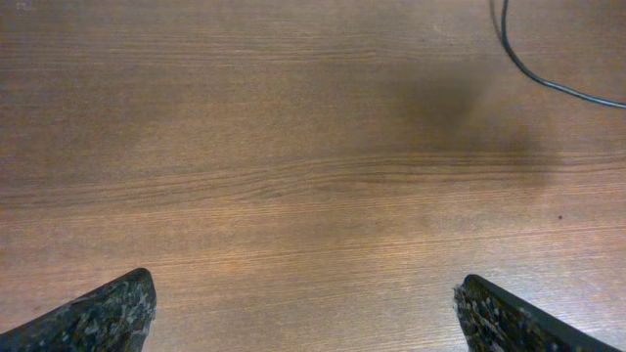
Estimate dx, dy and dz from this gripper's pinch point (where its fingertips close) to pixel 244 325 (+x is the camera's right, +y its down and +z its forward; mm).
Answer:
(-67, 112, 214)

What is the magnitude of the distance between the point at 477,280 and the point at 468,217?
1.009 feet

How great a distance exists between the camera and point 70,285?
302 mm

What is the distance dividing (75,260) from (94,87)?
194 millimetres

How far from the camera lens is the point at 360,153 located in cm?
37.5

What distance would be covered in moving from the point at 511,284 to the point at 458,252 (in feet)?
0.220

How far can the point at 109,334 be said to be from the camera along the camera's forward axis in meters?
0.073

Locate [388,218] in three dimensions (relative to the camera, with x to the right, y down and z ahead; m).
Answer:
(0.084, 0.047, 0.356)

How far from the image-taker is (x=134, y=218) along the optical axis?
0.326m

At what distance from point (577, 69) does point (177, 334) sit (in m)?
0.609

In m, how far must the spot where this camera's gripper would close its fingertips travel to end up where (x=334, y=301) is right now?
0.249

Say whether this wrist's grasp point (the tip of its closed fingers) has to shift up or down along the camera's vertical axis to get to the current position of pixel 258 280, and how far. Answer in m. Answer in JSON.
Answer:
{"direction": "down", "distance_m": 0.071}

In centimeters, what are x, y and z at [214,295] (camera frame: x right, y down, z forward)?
(-9.8, 11.8, 31.4)

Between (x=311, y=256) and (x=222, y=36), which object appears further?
(x=222, y=36)

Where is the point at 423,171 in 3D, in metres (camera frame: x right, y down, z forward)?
(0.130, -0.006, 0.377)

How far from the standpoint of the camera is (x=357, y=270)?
13.22 inches

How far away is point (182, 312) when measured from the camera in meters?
0.306

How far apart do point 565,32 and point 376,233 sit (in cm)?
42.9

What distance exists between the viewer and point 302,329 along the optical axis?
1.029ft

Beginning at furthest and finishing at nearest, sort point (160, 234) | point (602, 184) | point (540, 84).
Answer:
point (540, 84), point (602, 184), point (160, 234)

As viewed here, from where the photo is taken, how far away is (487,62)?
43.5 cm

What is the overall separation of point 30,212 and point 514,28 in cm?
64.7

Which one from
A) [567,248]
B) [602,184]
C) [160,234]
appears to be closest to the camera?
[160,234]

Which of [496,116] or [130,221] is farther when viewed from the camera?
[496,116]

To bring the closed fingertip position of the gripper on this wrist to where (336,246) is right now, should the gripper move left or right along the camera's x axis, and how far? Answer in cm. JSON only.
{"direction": "right", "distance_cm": 2.6}

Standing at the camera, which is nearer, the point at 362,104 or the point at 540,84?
the point at 362,104

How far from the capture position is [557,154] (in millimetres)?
403
